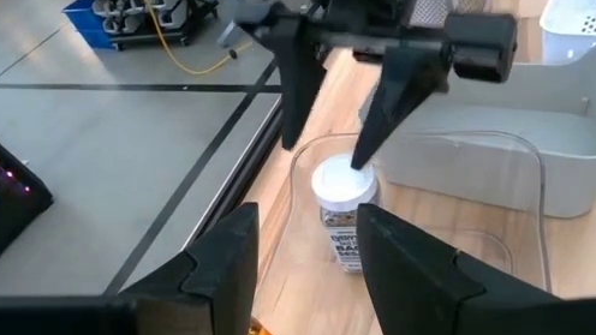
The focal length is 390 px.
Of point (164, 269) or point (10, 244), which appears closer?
point (164, 269)

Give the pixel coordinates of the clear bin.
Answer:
[523,177]

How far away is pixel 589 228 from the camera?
316 millimetres

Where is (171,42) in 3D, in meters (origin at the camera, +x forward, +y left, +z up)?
(3.052, 1.026, 1.009)

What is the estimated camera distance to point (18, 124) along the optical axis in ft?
9.59

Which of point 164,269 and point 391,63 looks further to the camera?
point 391,63

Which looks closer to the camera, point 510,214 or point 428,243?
point 428,243

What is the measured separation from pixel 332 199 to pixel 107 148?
2.36 meters

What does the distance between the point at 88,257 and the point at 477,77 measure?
1880 millimetres

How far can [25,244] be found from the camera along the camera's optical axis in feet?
6.29

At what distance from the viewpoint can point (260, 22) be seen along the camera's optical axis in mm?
263

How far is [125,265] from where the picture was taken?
162.0 cm

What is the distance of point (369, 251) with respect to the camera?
0.317 feet

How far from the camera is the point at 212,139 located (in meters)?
2.04

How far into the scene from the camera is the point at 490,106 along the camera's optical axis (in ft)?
1.42

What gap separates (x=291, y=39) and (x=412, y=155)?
0.526ft

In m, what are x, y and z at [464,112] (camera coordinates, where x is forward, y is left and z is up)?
(0.439, -0.183, 0.061)

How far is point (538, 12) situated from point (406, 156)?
33.9 cm

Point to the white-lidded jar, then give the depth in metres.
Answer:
[344,207], 0.273 metres
